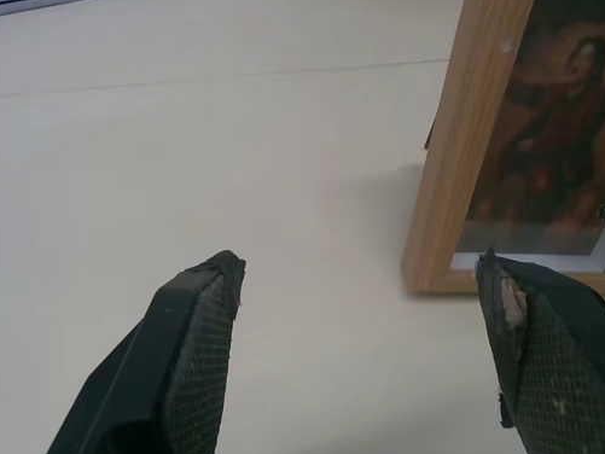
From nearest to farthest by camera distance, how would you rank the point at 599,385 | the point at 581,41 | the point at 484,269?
the point at 599,385 → the point at 484,269 → the point at 581,41

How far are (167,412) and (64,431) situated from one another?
0.043 ft

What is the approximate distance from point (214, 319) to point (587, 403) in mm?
58

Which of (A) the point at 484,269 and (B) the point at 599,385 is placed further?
(A) the point at 484,269

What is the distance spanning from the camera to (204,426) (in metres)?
0.076

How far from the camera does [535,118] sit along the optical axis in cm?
18.7

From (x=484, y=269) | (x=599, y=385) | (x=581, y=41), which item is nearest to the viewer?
(x=599, y=385)

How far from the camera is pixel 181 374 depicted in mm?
66

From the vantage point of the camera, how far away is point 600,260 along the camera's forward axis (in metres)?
0.232

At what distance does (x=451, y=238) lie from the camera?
8.31 inches

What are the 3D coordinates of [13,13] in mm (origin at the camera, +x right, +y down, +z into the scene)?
(-252, -187, 422)

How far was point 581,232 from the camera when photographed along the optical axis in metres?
0.225

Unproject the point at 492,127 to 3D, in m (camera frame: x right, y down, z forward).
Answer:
(0.075, -0.039, 0.185)

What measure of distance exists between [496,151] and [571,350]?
0.471 ft

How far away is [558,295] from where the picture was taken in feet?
0.240

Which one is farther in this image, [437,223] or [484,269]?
[437,223]

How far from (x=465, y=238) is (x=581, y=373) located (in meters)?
0.161

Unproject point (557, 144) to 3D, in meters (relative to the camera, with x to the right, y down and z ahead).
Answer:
(0.107, -0.035, 0.195)

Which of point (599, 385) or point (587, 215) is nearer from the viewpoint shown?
point (599, 385)

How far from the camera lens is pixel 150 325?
2.77 inches

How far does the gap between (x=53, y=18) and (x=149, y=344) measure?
45.1 cm

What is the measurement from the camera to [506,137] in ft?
0.622

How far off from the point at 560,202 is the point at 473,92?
0.078 metres
